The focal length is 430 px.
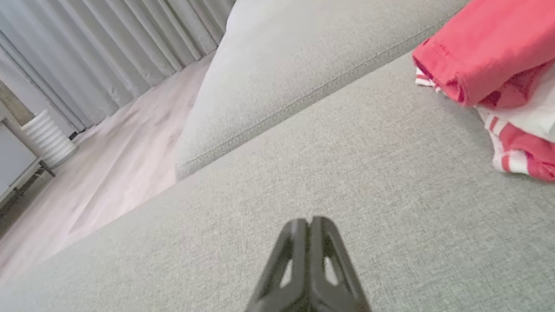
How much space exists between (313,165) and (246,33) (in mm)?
799

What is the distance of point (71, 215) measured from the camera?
2.073m

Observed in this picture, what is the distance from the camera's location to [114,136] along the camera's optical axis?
3.075 metres

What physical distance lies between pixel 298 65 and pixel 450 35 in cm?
40.0

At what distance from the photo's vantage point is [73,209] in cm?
215.8

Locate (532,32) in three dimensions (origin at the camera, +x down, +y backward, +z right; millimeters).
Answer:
(-60, -203, 123)

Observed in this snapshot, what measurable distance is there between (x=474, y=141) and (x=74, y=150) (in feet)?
11.934

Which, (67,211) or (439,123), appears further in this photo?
(67,211)

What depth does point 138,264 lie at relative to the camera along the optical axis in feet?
1.131

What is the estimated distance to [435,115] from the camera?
0.956ft

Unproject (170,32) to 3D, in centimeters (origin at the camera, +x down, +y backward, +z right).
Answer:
(-102.3, -374.0, -88.2)

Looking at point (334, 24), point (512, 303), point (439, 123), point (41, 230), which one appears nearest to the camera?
point (512, 303)

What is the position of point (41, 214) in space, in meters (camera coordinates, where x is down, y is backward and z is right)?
(0.327, -2.424, -1.308)

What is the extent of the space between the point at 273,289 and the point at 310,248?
0.53 inches

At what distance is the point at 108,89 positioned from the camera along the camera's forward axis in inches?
155.32

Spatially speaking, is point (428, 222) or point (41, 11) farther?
point (41, 11)

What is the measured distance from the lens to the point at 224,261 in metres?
0.281

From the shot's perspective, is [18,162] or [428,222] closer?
[428,222]

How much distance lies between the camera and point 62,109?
4.015m

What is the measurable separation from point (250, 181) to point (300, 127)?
0.280 ft

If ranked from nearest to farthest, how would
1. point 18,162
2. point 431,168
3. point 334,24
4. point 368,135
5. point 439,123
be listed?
point 431,168, point 439,123, point 368,135, point 334,24, point 18,162

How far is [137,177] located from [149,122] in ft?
3.041

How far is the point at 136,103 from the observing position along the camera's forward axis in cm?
370.5
